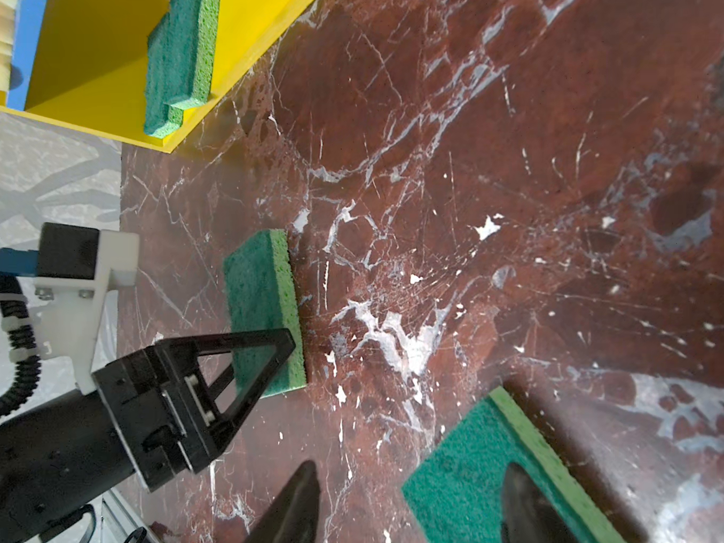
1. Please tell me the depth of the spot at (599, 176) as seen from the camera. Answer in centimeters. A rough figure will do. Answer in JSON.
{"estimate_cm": 13}
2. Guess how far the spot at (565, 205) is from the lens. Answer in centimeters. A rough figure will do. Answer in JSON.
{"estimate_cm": 14}
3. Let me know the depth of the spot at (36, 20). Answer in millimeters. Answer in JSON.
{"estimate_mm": 296}
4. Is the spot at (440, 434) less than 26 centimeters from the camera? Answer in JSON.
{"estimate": true}
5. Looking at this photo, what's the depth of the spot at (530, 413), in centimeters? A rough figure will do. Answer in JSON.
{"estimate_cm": 15}
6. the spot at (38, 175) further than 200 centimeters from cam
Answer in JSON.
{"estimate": false}
